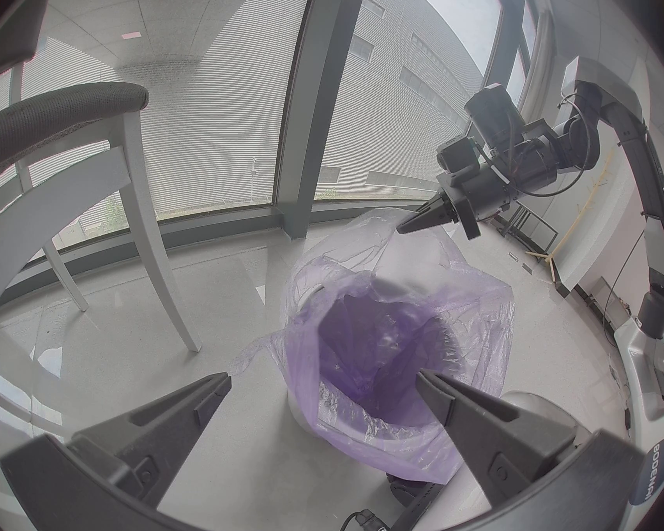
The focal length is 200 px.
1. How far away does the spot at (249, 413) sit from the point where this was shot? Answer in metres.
I'd say 0.295 m.
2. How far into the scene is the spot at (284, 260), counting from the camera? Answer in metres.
That's 0.625 m.
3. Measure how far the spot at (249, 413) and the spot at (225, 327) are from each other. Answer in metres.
Close to 0.196 m.
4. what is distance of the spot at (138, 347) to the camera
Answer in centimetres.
That's 29.6 cm.
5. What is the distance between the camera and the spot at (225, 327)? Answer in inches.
16.0 in or so.
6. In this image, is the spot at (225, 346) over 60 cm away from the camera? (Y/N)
N
